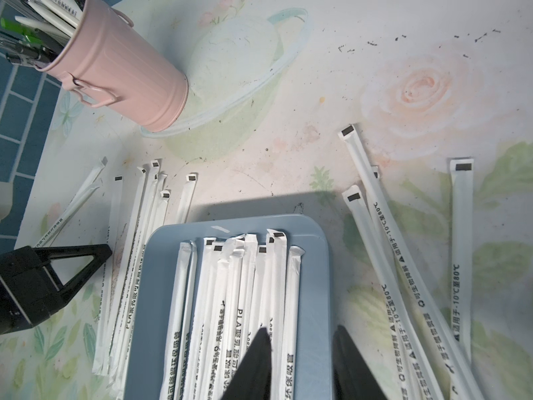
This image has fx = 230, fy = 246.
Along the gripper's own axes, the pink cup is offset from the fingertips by 199 mm to the left, 106 mm up and 210 mm forward.
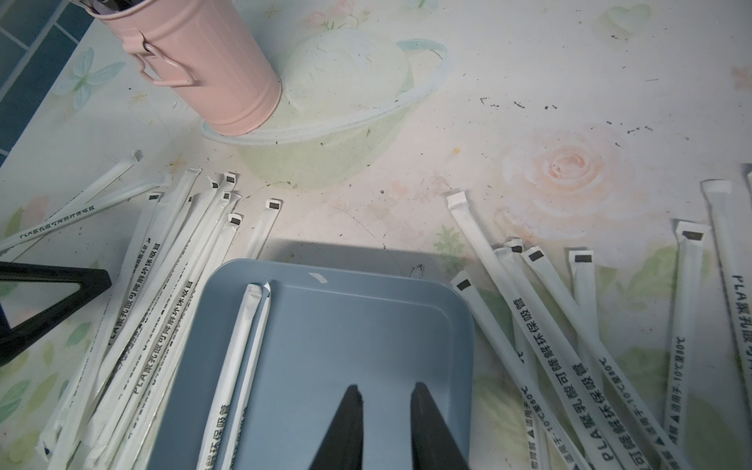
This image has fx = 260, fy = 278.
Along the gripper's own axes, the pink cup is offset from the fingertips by 148 mm to the left, 129 mm up and 186 mm forward.
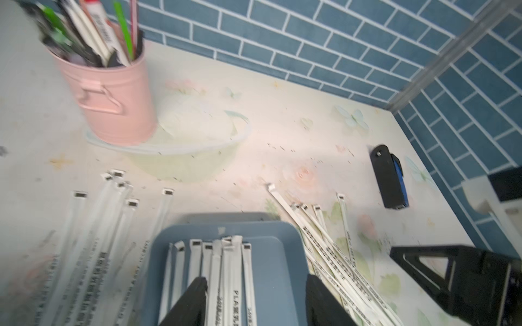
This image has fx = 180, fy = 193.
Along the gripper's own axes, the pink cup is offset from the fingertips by 169 mm to the left, 72 mm up and 172 mm forward.
